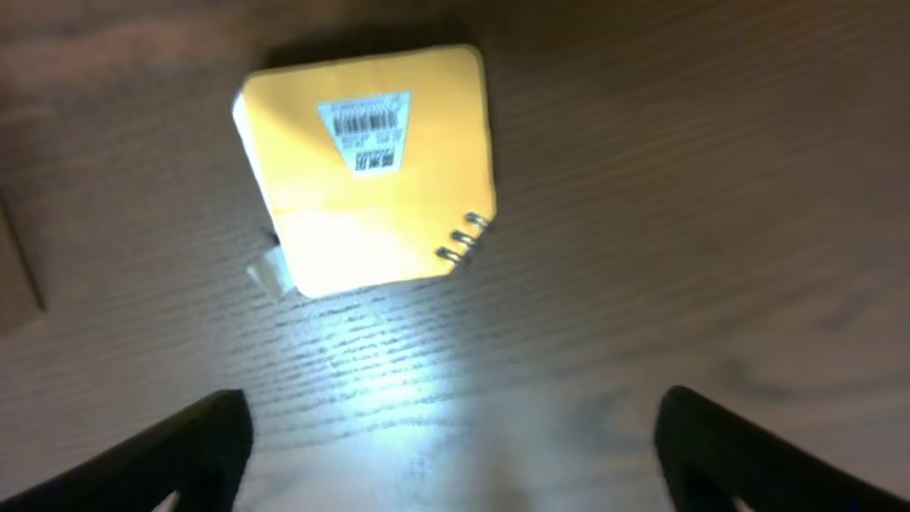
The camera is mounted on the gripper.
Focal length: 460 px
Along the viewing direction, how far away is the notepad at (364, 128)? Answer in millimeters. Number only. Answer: 156
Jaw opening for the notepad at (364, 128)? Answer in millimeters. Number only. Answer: 82
